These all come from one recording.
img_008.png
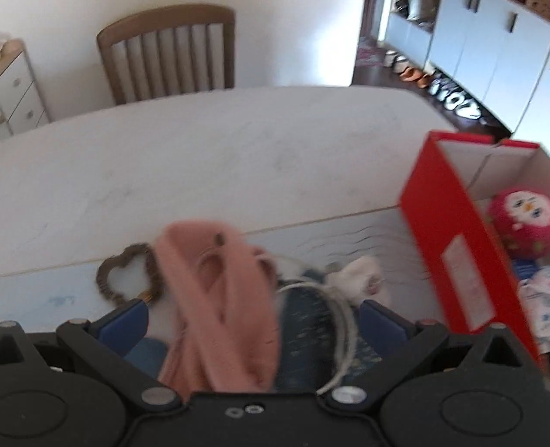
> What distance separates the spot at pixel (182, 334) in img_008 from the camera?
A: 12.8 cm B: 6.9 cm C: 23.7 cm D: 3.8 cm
C
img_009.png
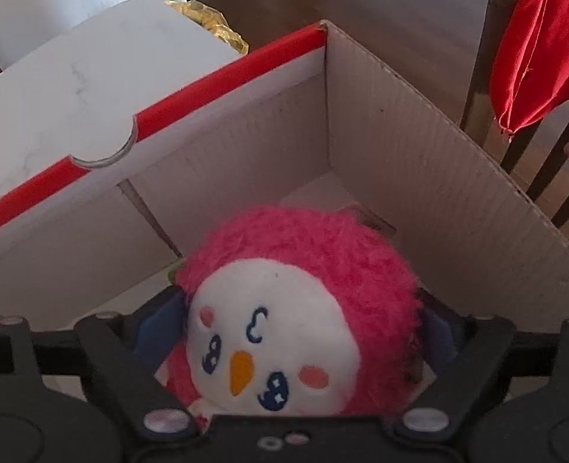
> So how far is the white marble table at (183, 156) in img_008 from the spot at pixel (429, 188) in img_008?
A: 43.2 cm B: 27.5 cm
B
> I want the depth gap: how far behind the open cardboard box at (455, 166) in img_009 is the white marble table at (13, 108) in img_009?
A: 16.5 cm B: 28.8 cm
A
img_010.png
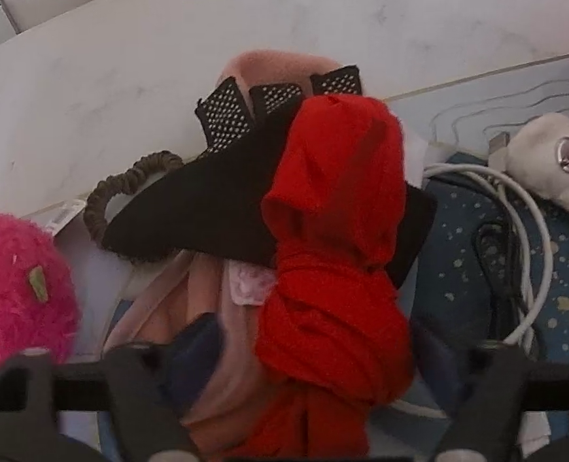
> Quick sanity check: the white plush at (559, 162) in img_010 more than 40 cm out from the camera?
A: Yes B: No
B
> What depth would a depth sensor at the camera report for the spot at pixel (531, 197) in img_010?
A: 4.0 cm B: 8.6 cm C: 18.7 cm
C
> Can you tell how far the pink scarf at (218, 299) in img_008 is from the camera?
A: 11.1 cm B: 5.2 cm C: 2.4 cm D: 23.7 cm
D
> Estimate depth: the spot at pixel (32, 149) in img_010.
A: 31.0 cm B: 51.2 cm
A
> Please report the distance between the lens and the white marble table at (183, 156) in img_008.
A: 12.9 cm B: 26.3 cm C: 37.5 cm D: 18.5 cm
C
